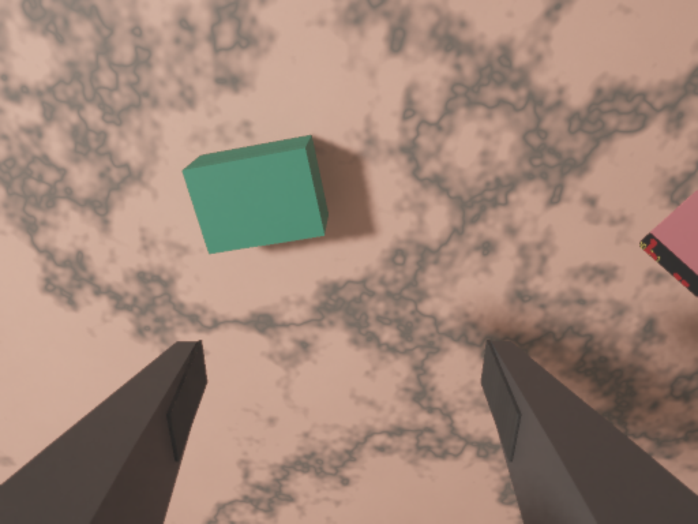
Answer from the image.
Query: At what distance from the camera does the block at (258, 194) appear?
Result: 22.1 cm, roughly.
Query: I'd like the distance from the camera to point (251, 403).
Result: Depth: 30.0 cm.
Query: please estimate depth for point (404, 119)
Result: 23.2 cm or so.
